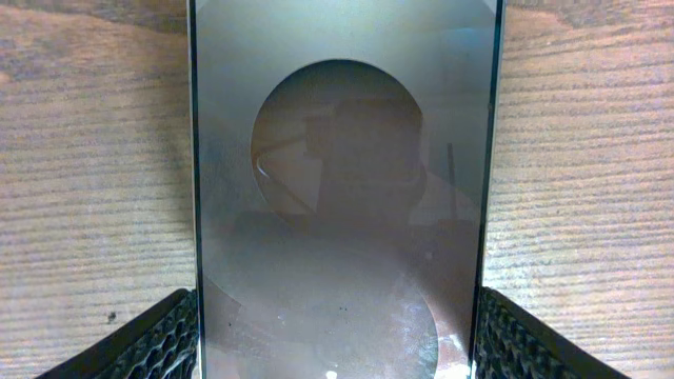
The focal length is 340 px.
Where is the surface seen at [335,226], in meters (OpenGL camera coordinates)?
(-0.001, -0.010, -0.095)

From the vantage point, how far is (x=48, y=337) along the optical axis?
0.425 feet

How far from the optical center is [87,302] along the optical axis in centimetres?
12.5

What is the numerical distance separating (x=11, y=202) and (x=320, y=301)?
107 mm

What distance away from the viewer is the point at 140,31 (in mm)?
96

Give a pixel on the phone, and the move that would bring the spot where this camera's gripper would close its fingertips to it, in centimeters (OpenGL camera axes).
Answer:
(337,158), offset (0.0, 4.2, 0.3)

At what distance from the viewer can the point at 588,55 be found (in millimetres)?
103

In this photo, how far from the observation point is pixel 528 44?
101 mm

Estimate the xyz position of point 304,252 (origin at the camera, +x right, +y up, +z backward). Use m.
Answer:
(-0.010, -0.017, -0.096)

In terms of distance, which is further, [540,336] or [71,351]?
[71,351]

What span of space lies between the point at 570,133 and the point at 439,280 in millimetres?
66

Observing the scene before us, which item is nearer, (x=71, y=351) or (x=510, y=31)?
(x=510, y=31)

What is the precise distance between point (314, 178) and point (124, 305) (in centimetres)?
9.3

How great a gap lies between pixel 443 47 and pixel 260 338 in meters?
0.096

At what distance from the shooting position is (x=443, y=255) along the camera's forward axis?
97 mm

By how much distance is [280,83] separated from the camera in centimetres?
8.9

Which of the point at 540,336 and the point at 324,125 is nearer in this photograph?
the point at 540,336

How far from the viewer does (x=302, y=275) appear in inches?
3.82
